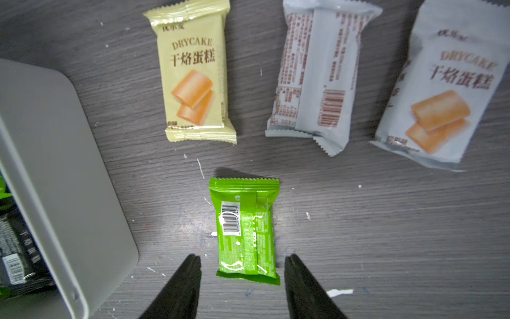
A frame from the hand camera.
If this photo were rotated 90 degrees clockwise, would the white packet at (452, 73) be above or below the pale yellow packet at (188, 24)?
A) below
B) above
A)
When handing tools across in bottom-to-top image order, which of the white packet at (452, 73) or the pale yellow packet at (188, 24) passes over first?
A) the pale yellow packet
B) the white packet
B)
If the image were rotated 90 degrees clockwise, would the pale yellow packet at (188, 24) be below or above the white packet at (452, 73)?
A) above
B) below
A)
